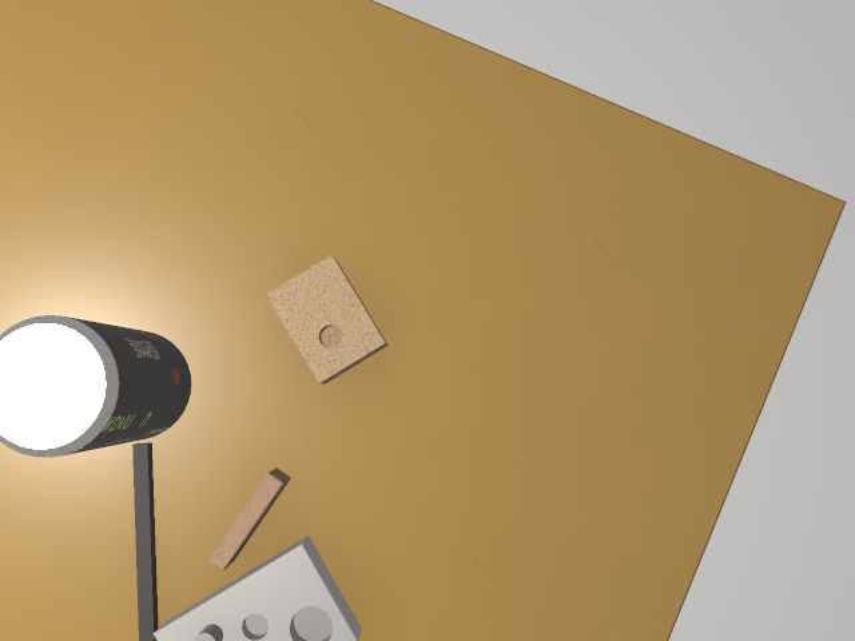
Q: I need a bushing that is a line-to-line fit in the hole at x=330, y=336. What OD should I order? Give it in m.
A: 0.013
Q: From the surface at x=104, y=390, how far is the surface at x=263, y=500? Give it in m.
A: 0.127
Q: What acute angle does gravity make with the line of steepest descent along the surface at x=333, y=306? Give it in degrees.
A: 90
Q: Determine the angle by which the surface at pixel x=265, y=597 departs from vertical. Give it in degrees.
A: 90
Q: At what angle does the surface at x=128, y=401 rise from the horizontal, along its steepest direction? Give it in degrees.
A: 90
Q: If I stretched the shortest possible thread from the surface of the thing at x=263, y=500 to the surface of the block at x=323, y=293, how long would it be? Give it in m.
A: 0.059
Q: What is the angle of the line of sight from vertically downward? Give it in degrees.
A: 4
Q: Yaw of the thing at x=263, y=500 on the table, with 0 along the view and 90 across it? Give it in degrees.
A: 35
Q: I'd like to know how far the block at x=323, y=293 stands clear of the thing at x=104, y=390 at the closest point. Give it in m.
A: 0.064
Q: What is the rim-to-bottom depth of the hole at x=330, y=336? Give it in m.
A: 0.010
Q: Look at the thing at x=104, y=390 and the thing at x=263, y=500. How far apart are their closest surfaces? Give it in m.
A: 0.065
